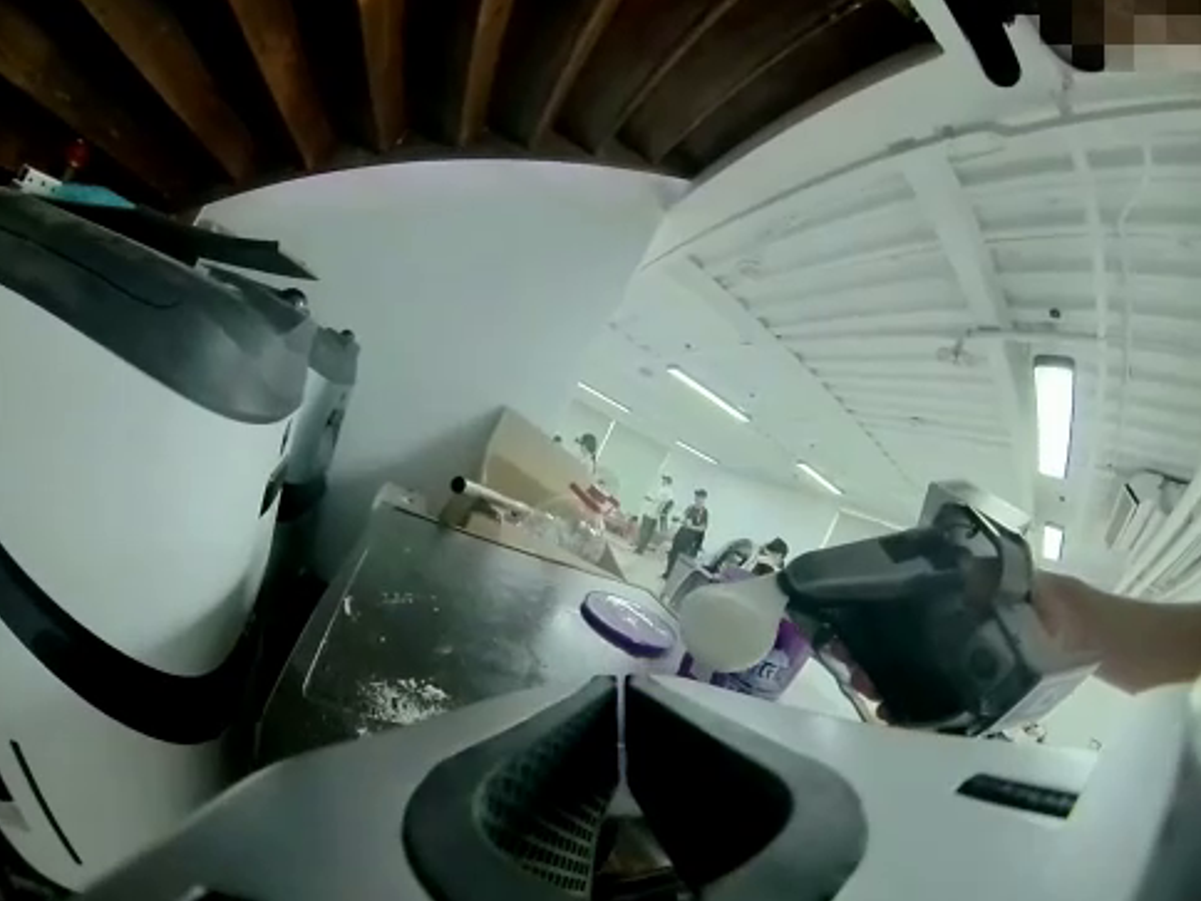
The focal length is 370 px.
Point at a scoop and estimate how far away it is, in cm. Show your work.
Position in the image: (733, 614)
Edge pixels: (727, 584), (739, 672)
Size in pixels = √((739 − 727)² + (672 − 584)²) = 89 px
True size ≈ 4.3 cm
Distance from the camera = focal length × true size / size in pixels = 370 × 4.3 / 89 = 17.9 cm
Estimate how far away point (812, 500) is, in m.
5.30
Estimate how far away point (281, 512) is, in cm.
77.0
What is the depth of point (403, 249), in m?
1.14
